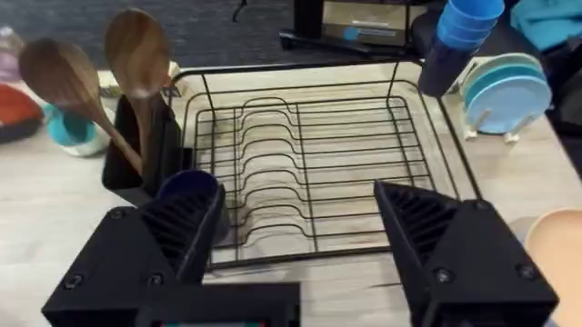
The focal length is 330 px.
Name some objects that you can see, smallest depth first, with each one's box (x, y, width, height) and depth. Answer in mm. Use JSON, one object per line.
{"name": "wooden spoon", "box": [19, 38, 123, 137], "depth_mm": 377}
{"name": "wooden spoon", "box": [105, 9, 65, 152], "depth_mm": 389}
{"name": "dark blue cup", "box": [156, 170, 74, 74], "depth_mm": 415}
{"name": "black utensil holder", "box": [102, 95, 81, 111], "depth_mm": 448}
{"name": "stacked blue cups", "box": [418, 0, 87, 97], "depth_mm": 481}
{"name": "blue plate", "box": [467, 75, 84, 59], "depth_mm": 520}
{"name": "black wire dish rack", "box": [169, 61, 311, 210], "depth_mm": 545}
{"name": "dark blue cup", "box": [418, 36, 60, 61], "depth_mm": 547}
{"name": "red and black object", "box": [0, 84, 44, 60], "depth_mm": 551}
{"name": "teal cloth", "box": [510, 0, 72, 51], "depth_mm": 1563}

